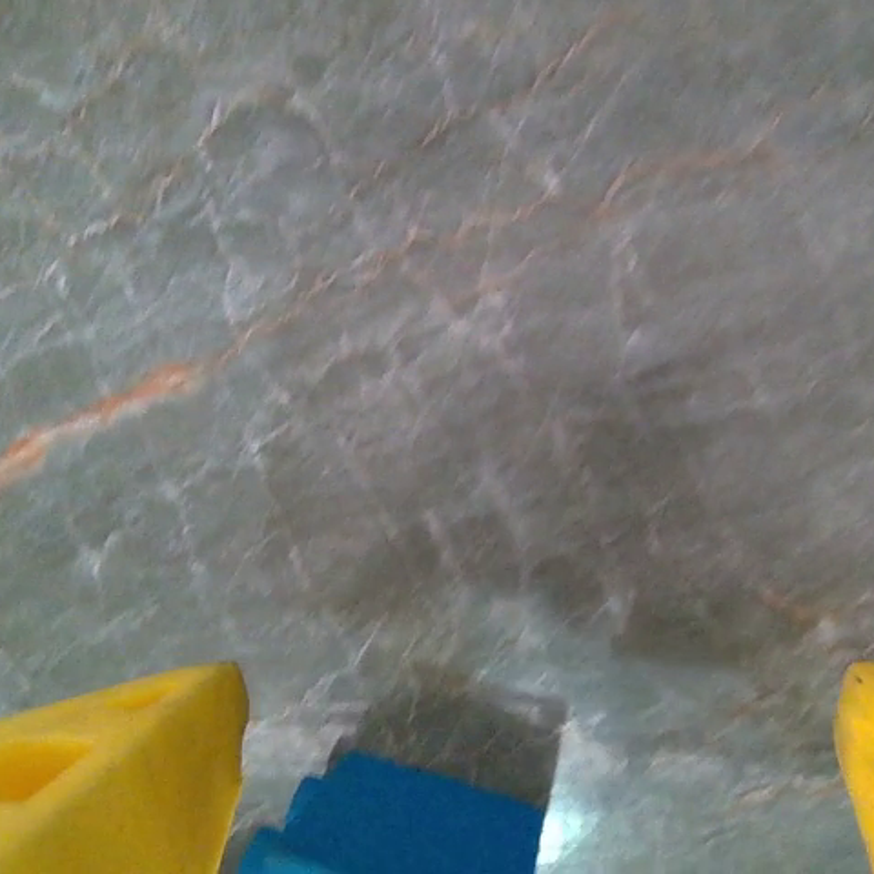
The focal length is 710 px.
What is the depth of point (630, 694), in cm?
12.5
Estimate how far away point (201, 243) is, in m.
0.132
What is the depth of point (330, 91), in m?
0.128
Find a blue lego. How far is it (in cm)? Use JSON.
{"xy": [406, 820], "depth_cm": 11.5}
